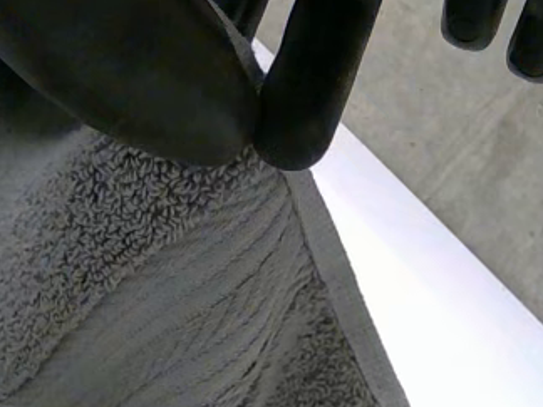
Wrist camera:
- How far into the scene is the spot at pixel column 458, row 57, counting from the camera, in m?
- The depth is 0.689 meters.
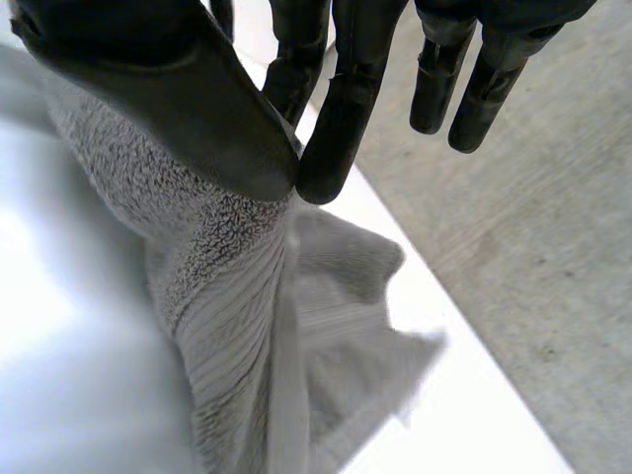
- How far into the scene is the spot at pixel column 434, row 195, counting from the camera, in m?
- The depth is 0.725 meters.
